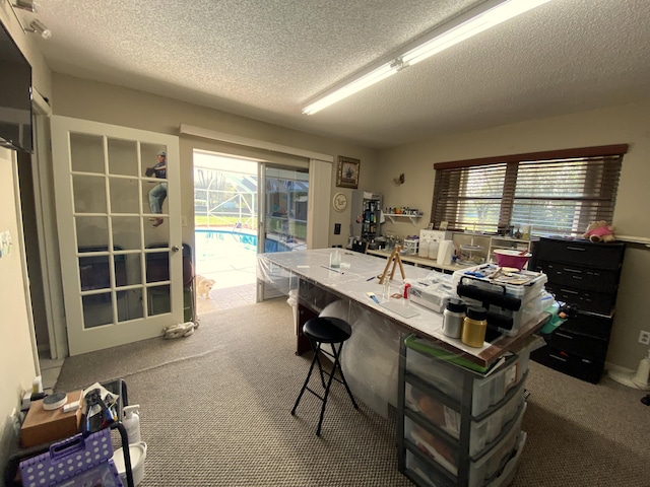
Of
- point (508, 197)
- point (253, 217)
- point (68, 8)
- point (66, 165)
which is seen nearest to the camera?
point (68, 8)

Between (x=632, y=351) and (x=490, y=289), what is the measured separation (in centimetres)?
250

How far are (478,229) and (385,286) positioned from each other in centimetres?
229

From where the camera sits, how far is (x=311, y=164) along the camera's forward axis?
13.0 feet

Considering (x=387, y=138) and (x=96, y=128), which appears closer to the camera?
(x=96, y=128)

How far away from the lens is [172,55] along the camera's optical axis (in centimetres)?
196

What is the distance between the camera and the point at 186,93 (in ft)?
8.71

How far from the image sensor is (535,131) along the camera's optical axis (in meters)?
2.89

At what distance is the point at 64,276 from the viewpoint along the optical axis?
90.2 inches

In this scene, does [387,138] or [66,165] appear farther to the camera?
[387,138]

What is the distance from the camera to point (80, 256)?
2352mm

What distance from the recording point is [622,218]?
2445 mm

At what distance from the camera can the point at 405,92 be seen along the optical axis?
94.3 inches

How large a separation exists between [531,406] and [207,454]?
2.31 metres

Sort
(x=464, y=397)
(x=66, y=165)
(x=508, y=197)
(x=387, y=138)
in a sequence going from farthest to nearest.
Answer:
1. (x=387, y=138)
2. (x=508, y=197)
3. (x=66, y=165)
4. (x=464, y=397)

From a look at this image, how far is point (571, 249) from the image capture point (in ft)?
7.80

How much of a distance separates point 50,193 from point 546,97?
14.4ft

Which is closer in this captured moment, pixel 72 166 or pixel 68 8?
pixel 68 8

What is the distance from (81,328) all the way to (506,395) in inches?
129

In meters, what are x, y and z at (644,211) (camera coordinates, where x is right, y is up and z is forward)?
(2.82, 0.28, 2.33)

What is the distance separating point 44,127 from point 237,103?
1599 mm

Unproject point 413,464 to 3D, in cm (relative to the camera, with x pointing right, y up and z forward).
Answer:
(47, -117, 140)

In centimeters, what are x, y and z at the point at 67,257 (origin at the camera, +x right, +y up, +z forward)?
(-223, -12, 229)
